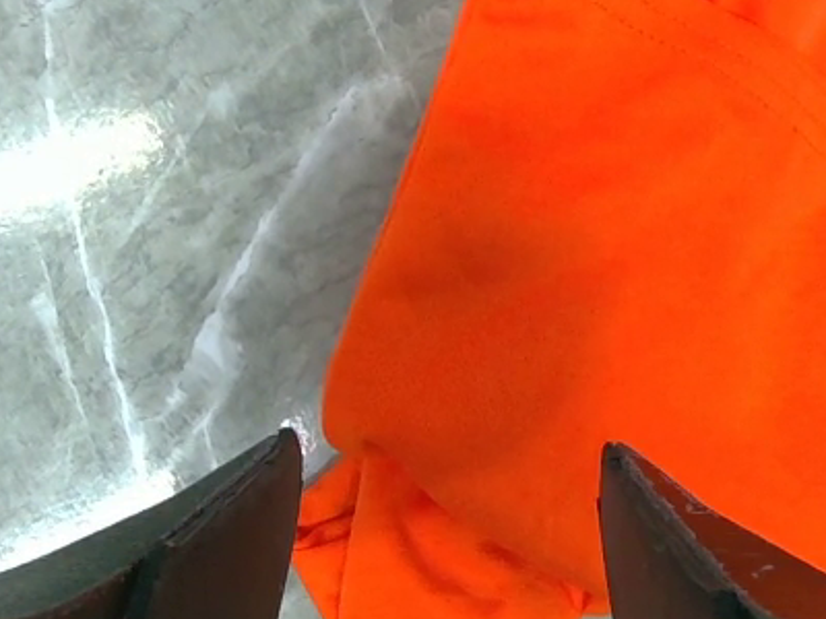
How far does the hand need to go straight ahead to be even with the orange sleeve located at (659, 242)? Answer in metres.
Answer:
0.084 m from the fingertips.
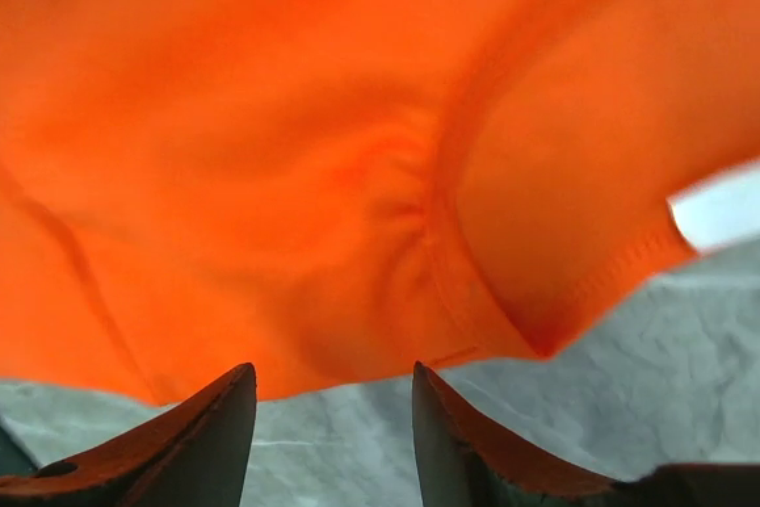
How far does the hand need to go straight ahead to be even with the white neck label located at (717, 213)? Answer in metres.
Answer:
0.029 m from the fingertips.
